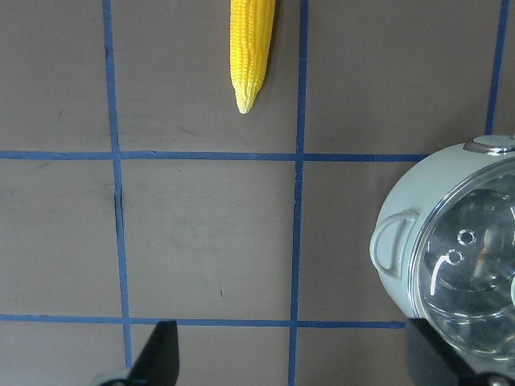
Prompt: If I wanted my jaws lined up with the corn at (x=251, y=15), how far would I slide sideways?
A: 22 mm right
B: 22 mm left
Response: B

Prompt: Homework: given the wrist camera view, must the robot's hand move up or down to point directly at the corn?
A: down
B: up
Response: B

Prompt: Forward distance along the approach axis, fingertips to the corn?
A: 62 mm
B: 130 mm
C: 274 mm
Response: C

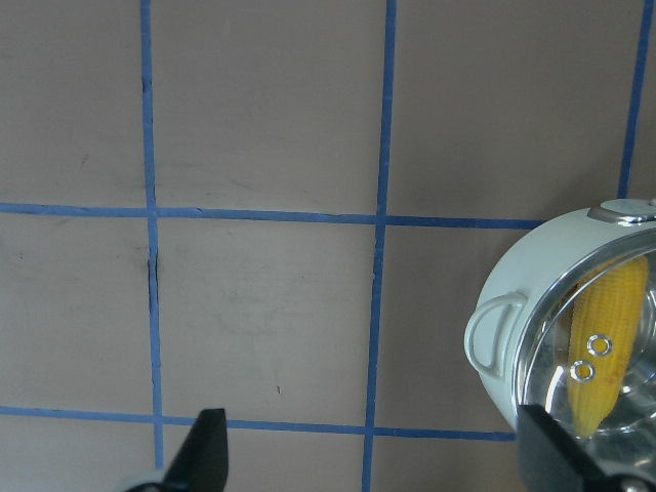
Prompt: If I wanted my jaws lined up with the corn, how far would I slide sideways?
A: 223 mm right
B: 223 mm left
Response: A

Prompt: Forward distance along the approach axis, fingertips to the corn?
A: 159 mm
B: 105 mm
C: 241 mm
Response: C

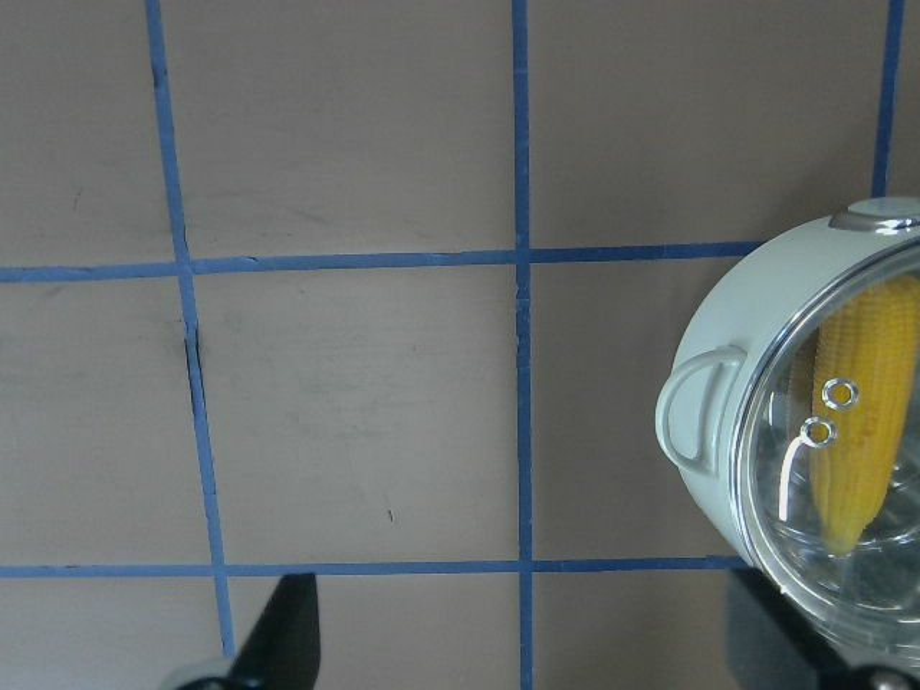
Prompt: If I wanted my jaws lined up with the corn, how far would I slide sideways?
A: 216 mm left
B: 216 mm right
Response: B

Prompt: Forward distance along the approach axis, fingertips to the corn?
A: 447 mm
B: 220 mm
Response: B

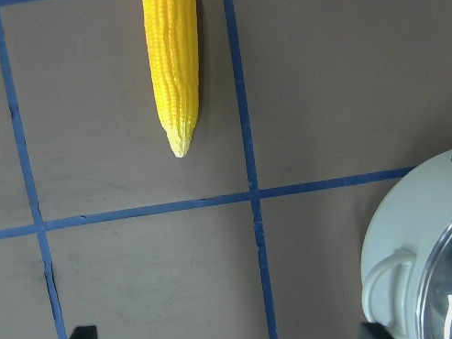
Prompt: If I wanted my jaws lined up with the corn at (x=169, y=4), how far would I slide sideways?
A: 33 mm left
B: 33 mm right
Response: A

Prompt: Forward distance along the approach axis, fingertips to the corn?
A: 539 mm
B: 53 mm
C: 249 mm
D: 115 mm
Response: C

